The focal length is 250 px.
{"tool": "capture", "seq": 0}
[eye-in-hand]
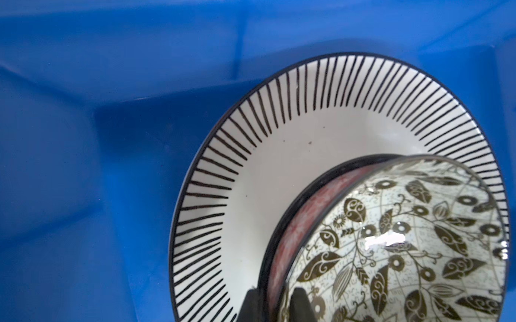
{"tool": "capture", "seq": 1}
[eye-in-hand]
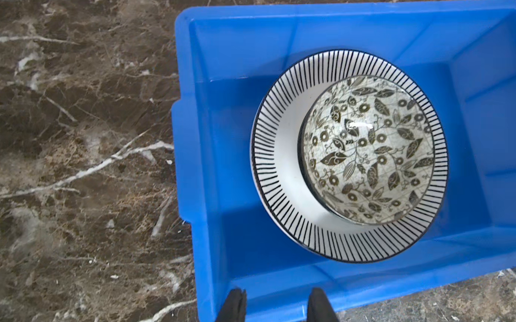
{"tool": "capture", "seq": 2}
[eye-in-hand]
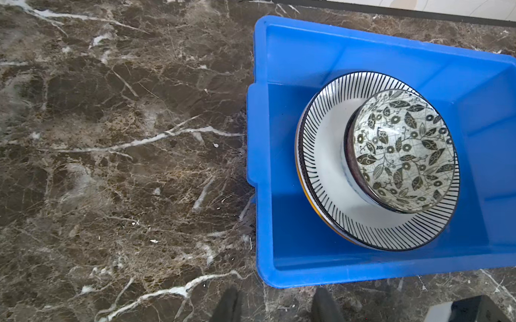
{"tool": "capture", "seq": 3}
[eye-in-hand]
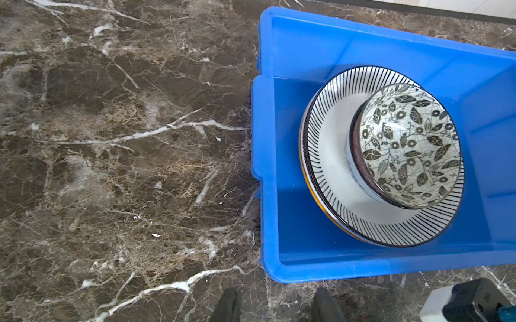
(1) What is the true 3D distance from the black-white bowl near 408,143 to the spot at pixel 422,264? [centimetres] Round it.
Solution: 13 centimetres.
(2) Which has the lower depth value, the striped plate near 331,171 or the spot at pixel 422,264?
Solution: The spot at pixel 422,264.
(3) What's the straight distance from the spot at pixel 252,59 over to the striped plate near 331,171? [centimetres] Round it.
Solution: 18 centimetres.
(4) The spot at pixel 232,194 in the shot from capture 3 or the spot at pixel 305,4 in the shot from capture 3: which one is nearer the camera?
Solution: The spot at pixel 232,194 in the shot from capture 3.
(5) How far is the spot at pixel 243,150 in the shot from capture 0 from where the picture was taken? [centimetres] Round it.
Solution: 14 centimetres.
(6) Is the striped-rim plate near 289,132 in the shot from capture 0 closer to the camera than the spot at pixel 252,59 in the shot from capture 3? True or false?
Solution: True.
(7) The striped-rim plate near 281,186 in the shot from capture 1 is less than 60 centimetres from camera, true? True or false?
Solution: True.
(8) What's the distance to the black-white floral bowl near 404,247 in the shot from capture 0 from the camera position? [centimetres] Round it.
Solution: 13 centimetres.
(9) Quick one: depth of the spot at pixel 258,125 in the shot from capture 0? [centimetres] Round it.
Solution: 14 centimetres.
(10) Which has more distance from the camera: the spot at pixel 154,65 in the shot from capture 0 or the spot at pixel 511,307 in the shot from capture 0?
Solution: The spot at pixel 511,307 in the shot from capture 0.
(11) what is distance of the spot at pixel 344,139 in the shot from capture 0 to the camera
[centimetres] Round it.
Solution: 16 centimetres.
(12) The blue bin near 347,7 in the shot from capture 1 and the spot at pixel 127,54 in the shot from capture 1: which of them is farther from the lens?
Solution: The spot at pixel 127,54 in the shot from capture 1.
